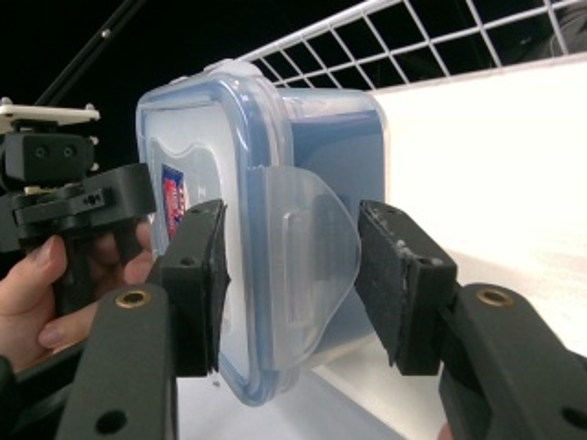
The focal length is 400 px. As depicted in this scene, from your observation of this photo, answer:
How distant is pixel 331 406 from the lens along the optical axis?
376 mm

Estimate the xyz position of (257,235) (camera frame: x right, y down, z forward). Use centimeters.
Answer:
(-1.0, 0.4, 10.4)

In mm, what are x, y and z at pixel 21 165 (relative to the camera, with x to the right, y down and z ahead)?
(-155, -31, 215)

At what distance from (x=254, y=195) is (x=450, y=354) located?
56 mm

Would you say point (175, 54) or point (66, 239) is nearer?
point (66, 239)

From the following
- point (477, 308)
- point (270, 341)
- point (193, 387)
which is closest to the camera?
point (477, 308)

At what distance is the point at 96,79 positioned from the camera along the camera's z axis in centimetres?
104.4

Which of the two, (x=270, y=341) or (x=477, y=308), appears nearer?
(x=477, y=308)

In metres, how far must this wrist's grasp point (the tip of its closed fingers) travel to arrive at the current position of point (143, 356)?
0.063

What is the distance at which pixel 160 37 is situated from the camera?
1115 millimetres

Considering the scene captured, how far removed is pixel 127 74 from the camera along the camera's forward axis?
108.8 cm

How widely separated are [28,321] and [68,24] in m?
1.064

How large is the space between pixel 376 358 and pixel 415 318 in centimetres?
29.5

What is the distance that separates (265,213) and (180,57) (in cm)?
120.6

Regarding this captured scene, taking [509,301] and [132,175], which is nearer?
[509,301]

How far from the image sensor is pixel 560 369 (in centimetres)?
5.9

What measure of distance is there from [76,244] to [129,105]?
1013 millimetres

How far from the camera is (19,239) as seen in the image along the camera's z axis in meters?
0.185

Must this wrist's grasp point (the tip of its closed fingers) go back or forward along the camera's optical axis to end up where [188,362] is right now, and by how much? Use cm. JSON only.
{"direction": "back", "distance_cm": 3.3}

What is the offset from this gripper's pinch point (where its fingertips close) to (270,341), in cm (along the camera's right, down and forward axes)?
(-0.9, 2.7, 0.4)

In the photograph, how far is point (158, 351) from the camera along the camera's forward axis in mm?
57

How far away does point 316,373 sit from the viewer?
0.404m

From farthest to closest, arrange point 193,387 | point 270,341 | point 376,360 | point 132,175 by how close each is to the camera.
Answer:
point 193,387, point 376,360, point 132,175, point 270,341

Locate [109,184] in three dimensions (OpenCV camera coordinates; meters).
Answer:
(-0.082, -0.016, 0.172)

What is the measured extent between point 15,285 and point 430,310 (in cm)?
21.2

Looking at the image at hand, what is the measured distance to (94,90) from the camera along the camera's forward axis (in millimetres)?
1047

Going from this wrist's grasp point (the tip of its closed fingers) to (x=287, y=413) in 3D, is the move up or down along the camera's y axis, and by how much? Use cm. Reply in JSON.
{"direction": "down", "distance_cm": 18.9}
